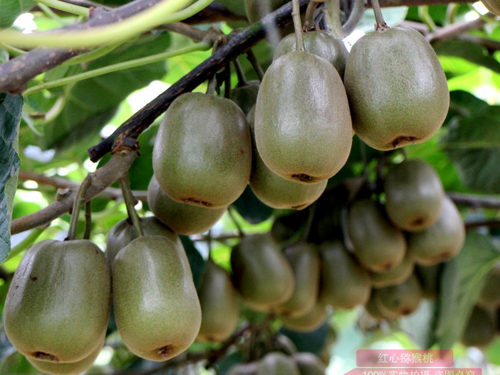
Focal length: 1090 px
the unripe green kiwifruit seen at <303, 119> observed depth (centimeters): 48.5
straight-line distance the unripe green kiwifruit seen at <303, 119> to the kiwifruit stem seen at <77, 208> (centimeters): 12.7
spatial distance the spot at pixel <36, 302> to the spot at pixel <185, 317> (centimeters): 7.0
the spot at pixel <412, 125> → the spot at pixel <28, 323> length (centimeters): 20.0
